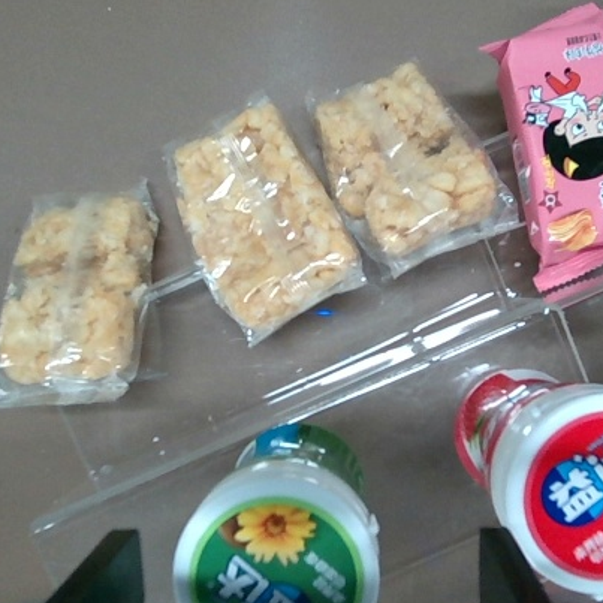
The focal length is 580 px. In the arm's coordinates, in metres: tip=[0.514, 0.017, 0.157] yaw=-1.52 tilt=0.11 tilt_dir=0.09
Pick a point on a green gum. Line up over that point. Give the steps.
Green gum: at (277, 567)
Where the gripper would land: (316, 534)
Gap right in the image ≈ -0.009 m
Gap up in the image ≈ -0.007 m
Image right, in the arm's axes = (cos(yaw), sin(yaw)) = (cos(-1.52), sin(-1.52)) = (0.051, -0.999)
Image up, in the arm's axes = (-sin(yaw), cos(yaw)) = (0.999, 0.051)
Move = gap right · image right + gap up · image up = -0.009 · (0.051, -0.999) + (-0.007) · (0.999, 0.051) = (-0.007, 0.009) m
Target = tip + move = (0.514, 0.017) + (-0.007, 0.009) = (0.507, 0.026) m
Length of the move = √((-0.007)² + 0.009²) = 0.011 m
Lined up before the move (within 0.02 m)? 0.011 < 0.02, so yes
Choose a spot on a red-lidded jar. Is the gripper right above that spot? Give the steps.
Red-lidded jar: at (599, 494)
Where the gripper would land: (316, 534)
Gap right in the image ≈ 0.076 m
Gap up in the image ≈ 0.011 m
Image right, in the arm's axes = (cos(yaw), sin(yaw)) = (cos(-1.52), sin(-1.52)) = (0.051, -0.999)
Image up, in the arm's axes = (-sin(yaw), cos(yaw)) = (0.999, 0.051)
Move = gap right · image right + gap up · image up = 0.076 · (0.051, -0.999) + 0.011 · (0.999, 0.051) = (0.015, -0.075) m
Target = tip + move = (0.514, 0.017) + (0.015, -0.075) = (0.529, -0.058) m
Length of the move = √(0.015² + (-0.075)²) = 0.076 m
Lined up (within 0.02 m)? 0.076 ≥ 0.02, so no
